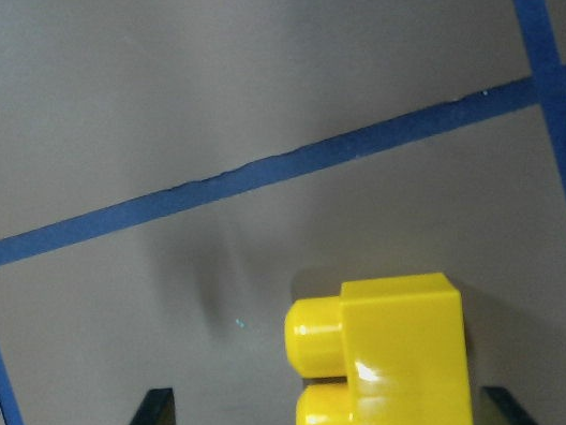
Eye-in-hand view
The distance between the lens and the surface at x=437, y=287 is 6.3 inches.
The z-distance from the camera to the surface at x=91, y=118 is 7.6 inches.
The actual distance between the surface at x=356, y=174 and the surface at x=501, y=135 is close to 2.1 inches.
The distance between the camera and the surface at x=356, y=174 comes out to 7.2 inches.
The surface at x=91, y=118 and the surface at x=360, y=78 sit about 4.1 inches from each other.
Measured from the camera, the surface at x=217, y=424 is 7.8 inches away.
